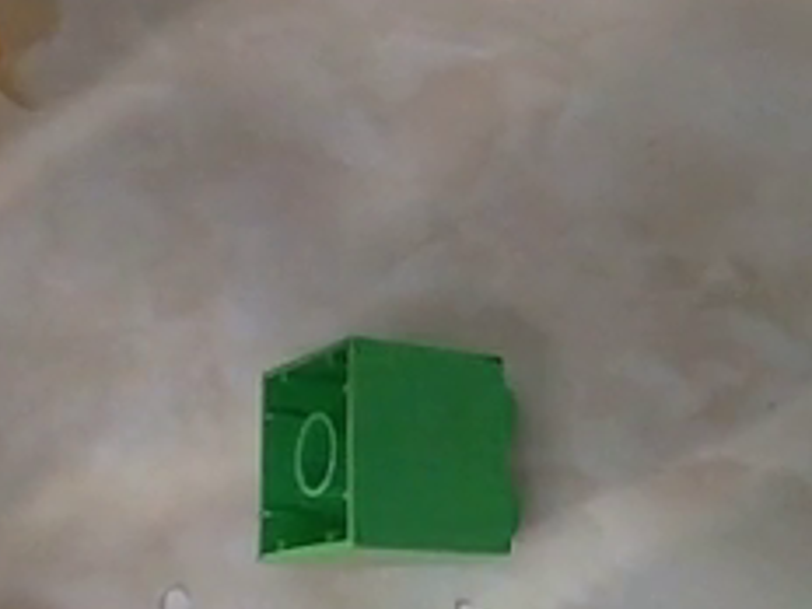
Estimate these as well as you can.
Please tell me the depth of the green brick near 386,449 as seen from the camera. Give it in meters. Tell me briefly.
The green brick near 386,449 is at a depth of 0.21 m.
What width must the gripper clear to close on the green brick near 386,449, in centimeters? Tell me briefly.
The width of the green brick near 386,449 is 4 cm.
